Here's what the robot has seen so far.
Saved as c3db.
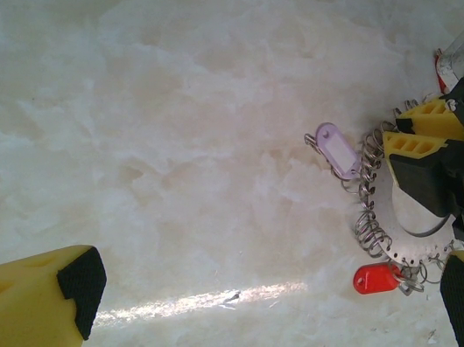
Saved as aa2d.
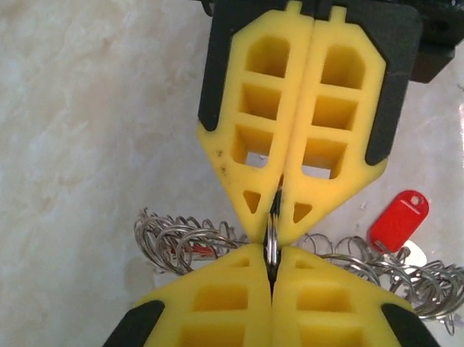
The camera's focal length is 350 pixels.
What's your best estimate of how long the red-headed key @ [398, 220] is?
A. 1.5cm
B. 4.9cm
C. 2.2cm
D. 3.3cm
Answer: B. 4.9cm
